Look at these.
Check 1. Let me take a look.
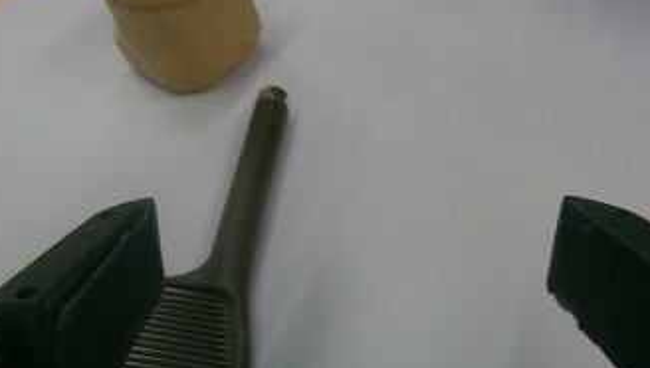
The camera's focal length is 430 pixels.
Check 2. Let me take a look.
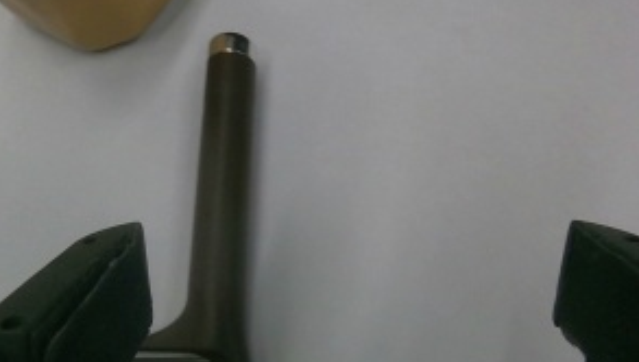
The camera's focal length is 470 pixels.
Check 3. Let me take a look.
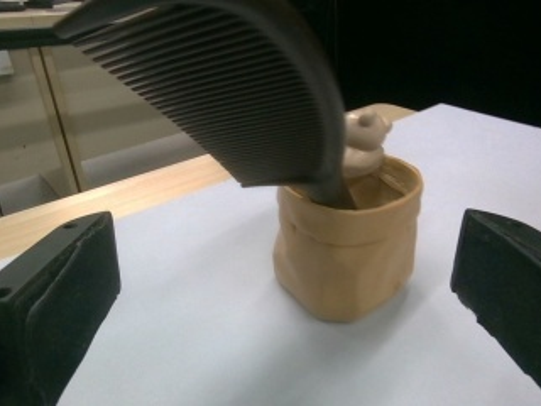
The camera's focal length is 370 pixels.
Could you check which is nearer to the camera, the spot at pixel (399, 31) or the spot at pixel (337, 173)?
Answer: the spot at pixel (337, 173)
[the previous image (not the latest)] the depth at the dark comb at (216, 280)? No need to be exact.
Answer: 0.15 m
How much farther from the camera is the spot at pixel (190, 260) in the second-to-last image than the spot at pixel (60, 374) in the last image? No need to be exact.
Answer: 0.09 m
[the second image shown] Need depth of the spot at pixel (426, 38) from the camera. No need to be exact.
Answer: 0.21 m
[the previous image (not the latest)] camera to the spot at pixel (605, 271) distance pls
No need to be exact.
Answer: 0.08 m
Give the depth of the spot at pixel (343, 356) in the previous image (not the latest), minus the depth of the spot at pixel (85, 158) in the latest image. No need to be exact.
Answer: -1.18 m
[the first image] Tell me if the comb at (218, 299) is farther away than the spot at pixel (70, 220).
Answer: no
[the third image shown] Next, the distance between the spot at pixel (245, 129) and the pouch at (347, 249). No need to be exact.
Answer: 0.09 m
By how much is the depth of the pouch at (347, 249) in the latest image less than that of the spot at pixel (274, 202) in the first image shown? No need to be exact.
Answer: 0.03 m
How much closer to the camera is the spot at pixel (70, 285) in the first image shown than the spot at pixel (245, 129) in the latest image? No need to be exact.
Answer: 0.06 m
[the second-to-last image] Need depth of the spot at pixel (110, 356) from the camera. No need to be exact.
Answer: 0.07 m
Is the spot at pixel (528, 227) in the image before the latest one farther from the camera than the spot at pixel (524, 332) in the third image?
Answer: yes
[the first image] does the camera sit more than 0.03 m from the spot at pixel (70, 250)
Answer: yes
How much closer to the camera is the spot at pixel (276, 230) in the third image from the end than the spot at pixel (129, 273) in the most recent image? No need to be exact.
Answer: 0.04 m
